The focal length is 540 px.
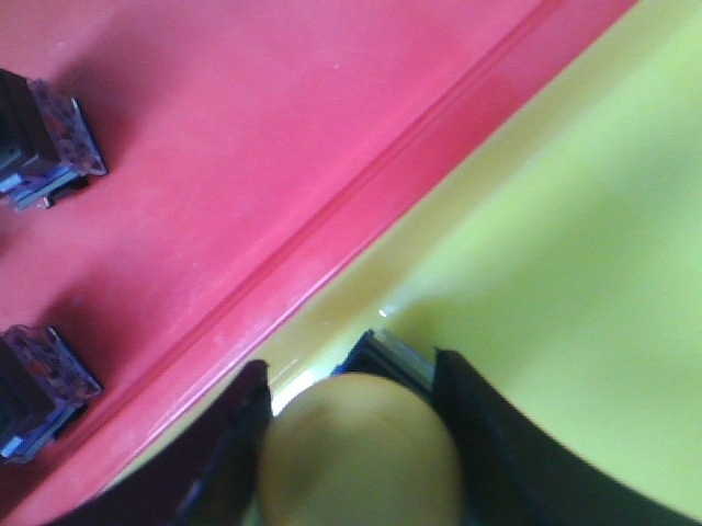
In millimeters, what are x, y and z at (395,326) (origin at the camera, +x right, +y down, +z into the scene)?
(16, 25, 181)

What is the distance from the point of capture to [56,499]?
168mm

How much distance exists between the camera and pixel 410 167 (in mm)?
152

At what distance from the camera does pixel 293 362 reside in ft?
0.600

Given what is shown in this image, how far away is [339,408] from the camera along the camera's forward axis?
3.88 inches

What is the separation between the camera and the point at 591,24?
14.5cm

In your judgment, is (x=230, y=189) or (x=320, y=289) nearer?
(x=320, y=289)

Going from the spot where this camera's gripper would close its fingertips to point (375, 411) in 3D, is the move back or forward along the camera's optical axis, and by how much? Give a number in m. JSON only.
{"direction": "back", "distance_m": 0.019}

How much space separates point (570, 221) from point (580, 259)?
0.012 metres

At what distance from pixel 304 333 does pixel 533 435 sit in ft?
0.331

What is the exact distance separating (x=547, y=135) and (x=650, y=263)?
5.1cm

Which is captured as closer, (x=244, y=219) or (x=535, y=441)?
(x=535, y=441)

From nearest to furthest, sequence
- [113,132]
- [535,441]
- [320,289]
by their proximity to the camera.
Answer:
[535,441] < [320,289] < [113,132]

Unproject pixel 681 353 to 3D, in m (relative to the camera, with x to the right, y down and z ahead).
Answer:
(0.101, 0.031, 0.165)

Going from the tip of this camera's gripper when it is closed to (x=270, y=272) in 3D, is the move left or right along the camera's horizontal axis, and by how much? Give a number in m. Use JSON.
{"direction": "left", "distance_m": 0.026}

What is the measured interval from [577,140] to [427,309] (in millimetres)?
72

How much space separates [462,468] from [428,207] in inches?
3.57

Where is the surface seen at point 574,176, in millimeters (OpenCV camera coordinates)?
(72, -23, 172)

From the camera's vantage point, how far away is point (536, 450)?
0.076 metres

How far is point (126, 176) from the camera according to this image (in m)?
0.202

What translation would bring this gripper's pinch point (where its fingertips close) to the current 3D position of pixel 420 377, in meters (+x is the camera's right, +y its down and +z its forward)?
(0.018, 0.004, 0.036)

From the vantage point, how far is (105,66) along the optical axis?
205mm

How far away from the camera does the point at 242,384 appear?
3.90 inches

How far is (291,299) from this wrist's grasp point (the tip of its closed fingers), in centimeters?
4.8

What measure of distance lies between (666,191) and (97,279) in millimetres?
196

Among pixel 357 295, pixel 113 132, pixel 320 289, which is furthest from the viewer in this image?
pixel 113 132

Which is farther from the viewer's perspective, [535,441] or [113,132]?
[113,132]
